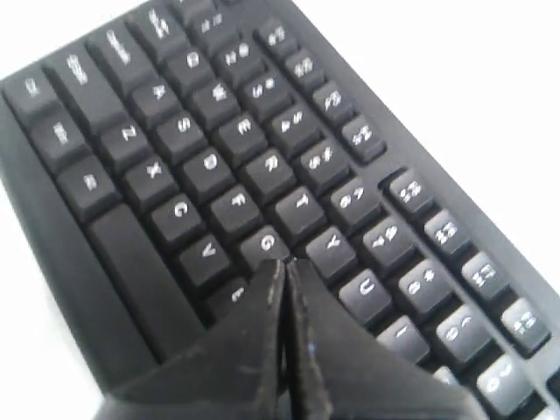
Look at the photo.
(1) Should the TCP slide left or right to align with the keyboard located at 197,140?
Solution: I'd say left.
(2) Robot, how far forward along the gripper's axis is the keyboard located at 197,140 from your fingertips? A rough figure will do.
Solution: It's 6 centimetres.
